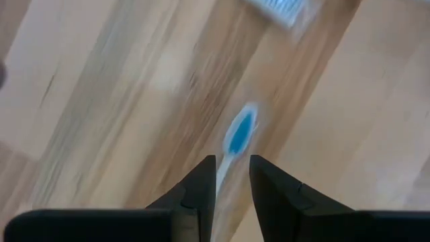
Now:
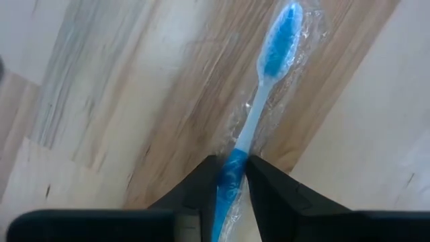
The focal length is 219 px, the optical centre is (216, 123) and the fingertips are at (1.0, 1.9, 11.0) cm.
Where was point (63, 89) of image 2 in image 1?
[57, 165]
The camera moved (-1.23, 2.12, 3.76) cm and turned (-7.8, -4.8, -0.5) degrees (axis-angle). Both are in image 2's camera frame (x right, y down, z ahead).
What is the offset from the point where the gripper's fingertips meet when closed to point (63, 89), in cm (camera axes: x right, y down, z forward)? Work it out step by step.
Match in image 1: (57, 165)
Lens distortion: small
Without the rotation = (57, 165) rotated by (7.8, 4.8, 0.5) degrees = (85, 132)
Parallax in y = 132 - 89 = 43 px
Pixels from centre = 132 - 123 = 9 px
Depth = (focal length × move down - pixels from centre × move ahead) / parallax = (219 × 2.12 - 9 × 3.76) / 43 = (464.28 - 33.84) / 43 = 430.44 / 43 = 10.0 cm
Right of the camera = (x - centre x) × depth / focal length = (63 - 216) × 10.0 / 219 = -7.0 cm
Down from the camera = (y - centre y) × depth / focal length = (89 - 123) × 10.0 / 219 = -1.6 cm
From the fingertips = (right, down, depth) - fingertips = (-7.0, -1.6, 10.0) - (1.0, 1.9, 11.0) = (-8.0, -3.5, -1.0) cm
Between the fingers? no
